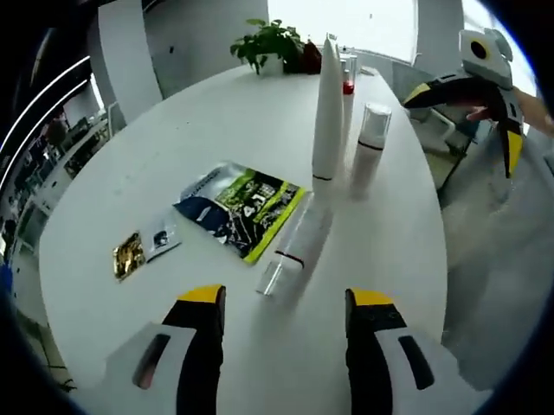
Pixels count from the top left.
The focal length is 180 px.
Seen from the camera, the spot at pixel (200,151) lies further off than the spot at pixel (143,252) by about 132 millimetres.
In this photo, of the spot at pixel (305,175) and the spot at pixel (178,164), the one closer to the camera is the spot at pixel (305,175).
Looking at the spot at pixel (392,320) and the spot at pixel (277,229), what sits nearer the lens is the spot at pixel (392,320).
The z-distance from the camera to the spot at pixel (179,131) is 405 millimetres.
